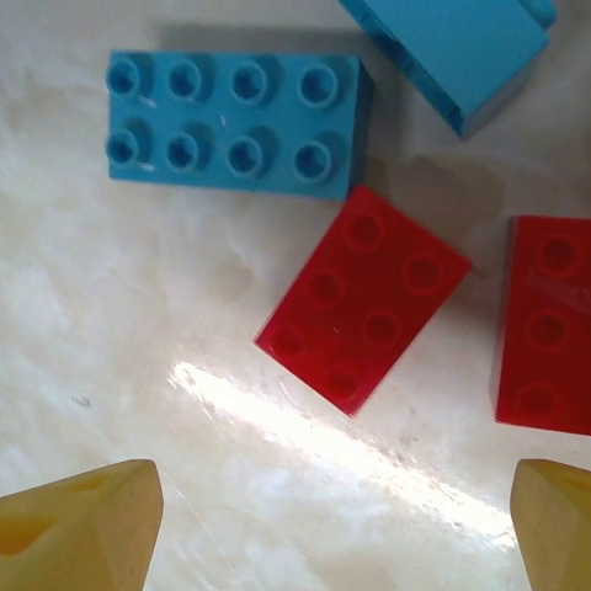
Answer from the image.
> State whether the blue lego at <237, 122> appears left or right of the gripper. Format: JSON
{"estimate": "left"}
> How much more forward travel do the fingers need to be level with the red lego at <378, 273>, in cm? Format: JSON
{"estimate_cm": 3.5}
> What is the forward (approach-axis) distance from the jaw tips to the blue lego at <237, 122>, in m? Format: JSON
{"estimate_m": 0.052}
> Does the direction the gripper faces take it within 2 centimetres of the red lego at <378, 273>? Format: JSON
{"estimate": false}
